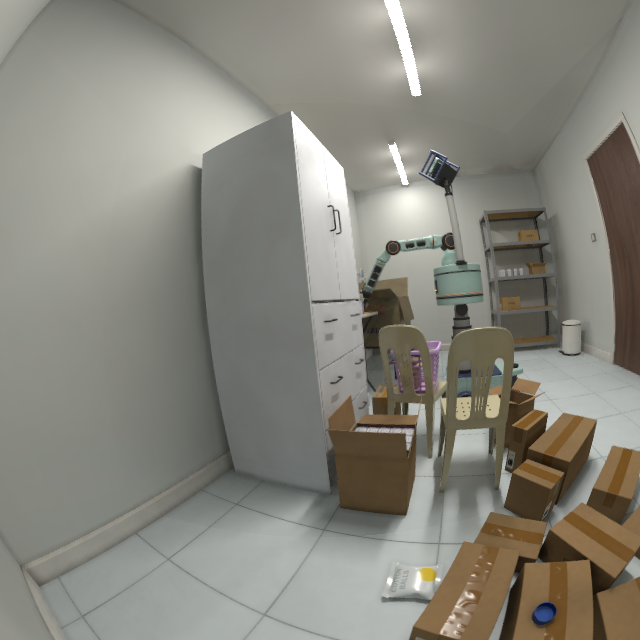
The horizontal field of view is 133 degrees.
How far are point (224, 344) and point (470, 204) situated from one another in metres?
3.76

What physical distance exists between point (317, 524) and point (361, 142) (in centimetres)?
316.6

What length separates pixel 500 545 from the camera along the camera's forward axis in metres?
0.47

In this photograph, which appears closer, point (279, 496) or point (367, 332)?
point (279, 496)

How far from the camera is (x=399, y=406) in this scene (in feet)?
5.22

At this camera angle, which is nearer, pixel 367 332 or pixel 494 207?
pixel 367 332

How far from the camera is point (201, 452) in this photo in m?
1.10

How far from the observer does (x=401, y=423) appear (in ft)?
3.48

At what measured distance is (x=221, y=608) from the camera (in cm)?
42.4

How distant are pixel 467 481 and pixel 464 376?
33.30 inches

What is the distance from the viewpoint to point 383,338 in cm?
121.0

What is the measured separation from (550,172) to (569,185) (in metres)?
0.52

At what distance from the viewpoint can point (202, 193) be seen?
1.14 meters

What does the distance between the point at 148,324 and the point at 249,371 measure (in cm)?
45.6

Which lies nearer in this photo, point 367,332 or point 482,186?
point 367,332

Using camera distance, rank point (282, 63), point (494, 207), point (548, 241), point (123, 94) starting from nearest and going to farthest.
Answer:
point (123, 94)
point (282, 63)
point (548, 241)
point (494, 207)

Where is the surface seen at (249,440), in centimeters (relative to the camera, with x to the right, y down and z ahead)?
(-31.8, 54.3, 113.8)

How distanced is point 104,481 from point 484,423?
138.7 centimetres

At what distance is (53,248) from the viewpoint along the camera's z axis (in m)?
0.57

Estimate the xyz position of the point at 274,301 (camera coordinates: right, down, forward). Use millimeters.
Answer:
(-169, -69, 1017)

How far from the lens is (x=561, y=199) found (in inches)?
87.71

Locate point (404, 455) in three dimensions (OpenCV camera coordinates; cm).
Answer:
(27.0, 43.3, 78.3)

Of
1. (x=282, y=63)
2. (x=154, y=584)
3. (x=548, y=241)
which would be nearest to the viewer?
(x=154, y=584)
